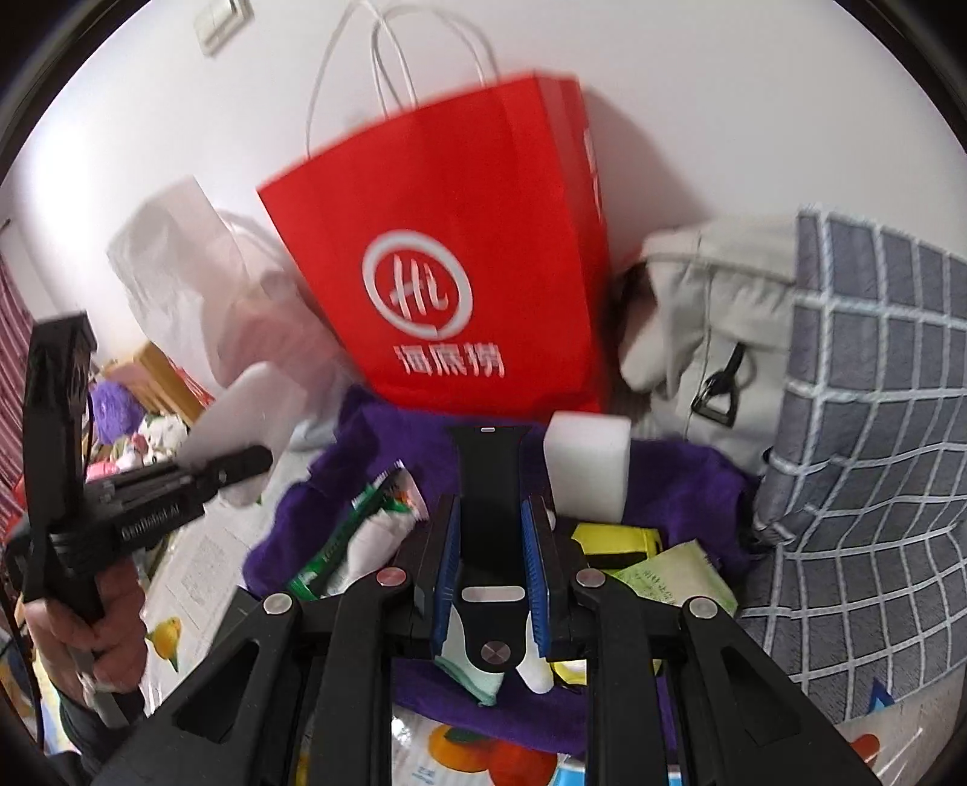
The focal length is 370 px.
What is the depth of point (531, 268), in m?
0.208
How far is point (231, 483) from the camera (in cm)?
17.0
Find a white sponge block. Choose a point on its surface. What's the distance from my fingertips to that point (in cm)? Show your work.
Where the fingertips would meet: at (493, 513), depth ≈ 12.9 cm
White sponge block: at (585, 448), depth ≈ 21.3 cm
Ahead = object depth - fingertip depth = 21.3 - 12.9 = 8.4 cm
Right of the fingertips ≈ 5.5 cm
Down from the fingertips ≈ -1.4 cm
Straight-line distance = √(ahead² + right² + down²) = √(8.4² + 5.5² + (-1.4)²) = 10.1 cm
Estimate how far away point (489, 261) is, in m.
0.212
